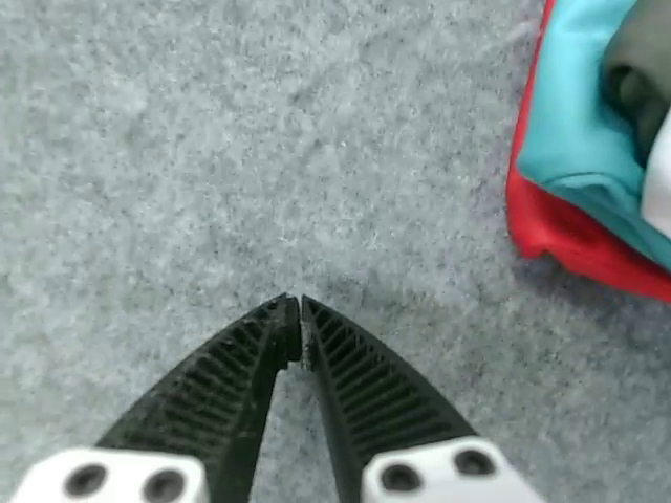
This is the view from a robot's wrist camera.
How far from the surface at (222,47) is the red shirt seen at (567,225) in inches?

4.2 in.

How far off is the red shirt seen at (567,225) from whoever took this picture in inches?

4.9 in.

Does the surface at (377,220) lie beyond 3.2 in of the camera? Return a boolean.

True

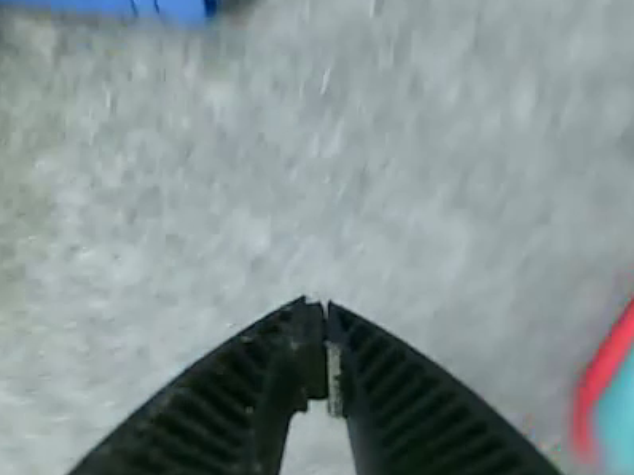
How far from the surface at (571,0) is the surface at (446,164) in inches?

2.2 in.

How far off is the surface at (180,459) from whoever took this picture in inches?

3.7 in.

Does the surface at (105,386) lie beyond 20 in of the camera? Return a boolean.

False

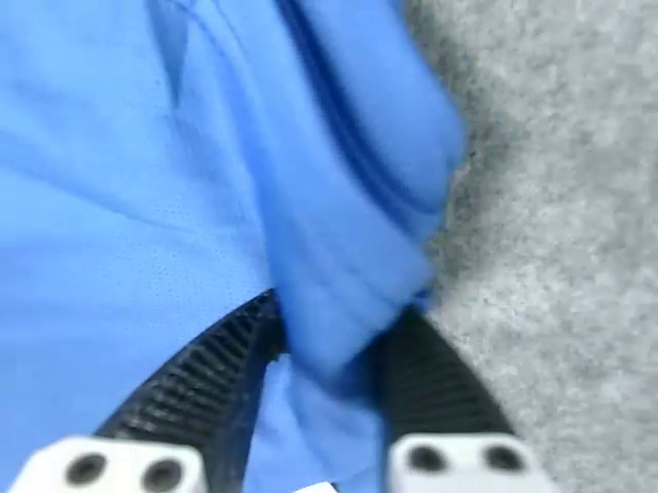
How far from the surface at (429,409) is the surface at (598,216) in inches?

2.4 in.

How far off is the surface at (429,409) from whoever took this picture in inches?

3.5 in.

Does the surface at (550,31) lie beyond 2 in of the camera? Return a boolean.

True

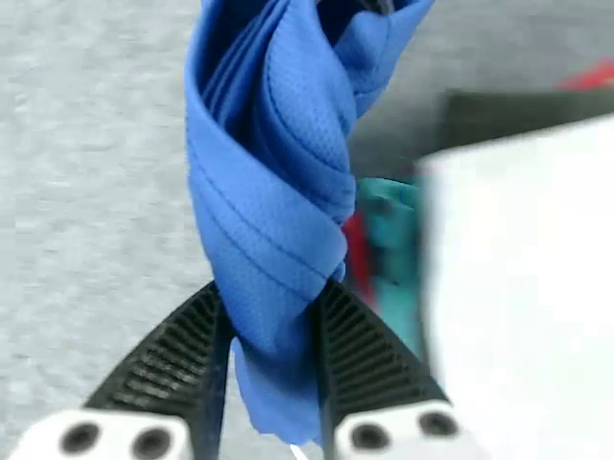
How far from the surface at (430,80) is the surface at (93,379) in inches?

11.2 in.

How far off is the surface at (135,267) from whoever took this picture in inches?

11.0 in.

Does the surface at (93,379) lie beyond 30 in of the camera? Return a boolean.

False

